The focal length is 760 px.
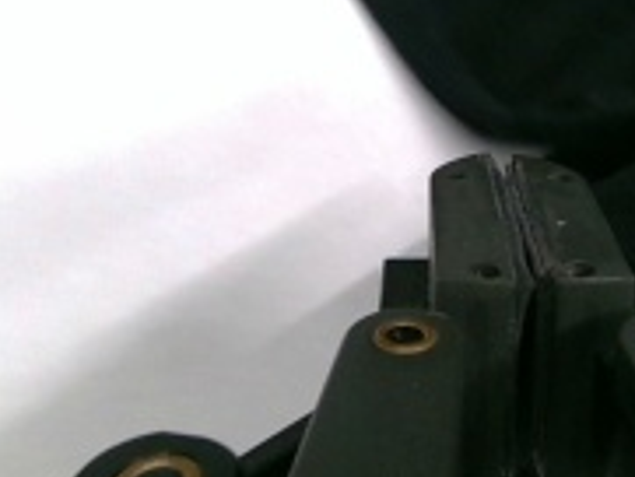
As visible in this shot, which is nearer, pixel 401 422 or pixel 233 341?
pixel 401 422

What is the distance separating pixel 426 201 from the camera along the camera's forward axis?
0.160 m

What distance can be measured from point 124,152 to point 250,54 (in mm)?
35

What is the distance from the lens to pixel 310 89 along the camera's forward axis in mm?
164

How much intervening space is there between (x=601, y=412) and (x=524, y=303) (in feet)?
0.048

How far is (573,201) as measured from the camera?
98 mm

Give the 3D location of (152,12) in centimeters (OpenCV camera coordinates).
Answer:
(-3.3, -4.6, 16.2)

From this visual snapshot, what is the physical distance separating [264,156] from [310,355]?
41mm

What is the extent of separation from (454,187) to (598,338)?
0.113 ft

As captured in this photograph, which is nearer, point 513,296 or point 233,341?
point 513,296

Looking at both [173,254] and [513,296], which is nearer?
[513,296]

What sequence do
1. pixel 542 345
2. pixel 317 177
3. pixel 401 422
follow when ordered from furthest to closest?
pixel 317 177 → pixel 542 345 → pixel 401 422

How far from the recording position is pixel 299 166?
0.510 feet

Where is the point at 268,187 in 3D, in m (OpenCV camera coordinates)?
(-0.009, -0.010, 0.152)

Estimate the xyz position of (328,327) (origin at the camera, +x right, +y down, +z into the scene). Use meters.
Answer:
(0.002, 0.016, 0.143)

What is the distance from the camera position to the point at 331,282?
147 mm

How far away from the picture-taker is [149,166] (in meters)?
0.148

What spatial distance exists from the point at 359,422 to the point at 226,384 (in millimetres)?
74

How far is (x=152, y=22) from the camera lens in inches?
6.33

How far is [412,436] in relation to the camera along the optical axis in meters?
0.061

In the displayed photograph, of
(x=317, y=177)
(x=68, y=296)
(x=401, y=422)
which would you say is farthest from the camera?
(x=317, y=177)

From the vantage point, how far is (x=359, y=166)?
0.159m

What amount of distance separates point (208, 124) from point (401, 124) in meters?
0.041
